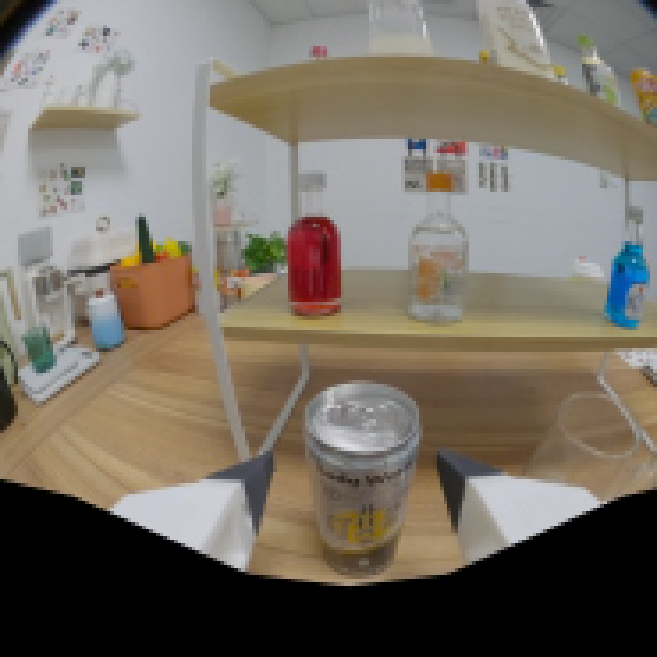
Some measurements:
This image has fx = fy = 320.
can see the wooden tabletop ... yes
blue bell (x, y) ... not in this picture
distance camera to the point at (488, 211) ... 66.2in
